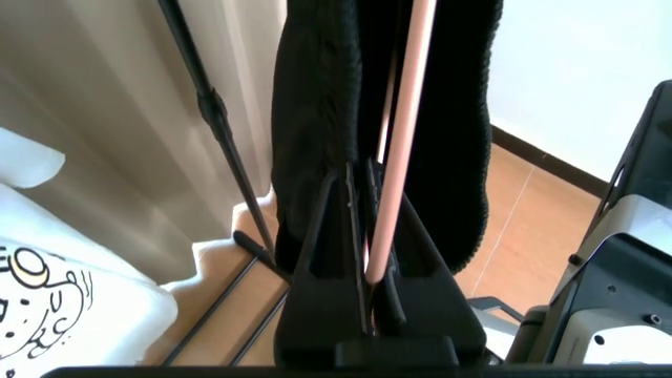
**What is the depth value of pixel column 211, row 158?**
94.0 cm

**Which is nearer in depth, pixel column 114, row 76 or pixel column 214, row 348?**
pixel column 114, row 76

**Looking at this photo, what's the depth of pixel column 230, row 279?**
120.7 cm

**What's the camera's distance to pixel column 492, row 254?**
127.7 cm

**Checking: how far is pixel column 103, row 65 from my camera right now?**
52.6 cm

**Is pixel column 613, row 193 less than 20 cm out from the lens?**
no

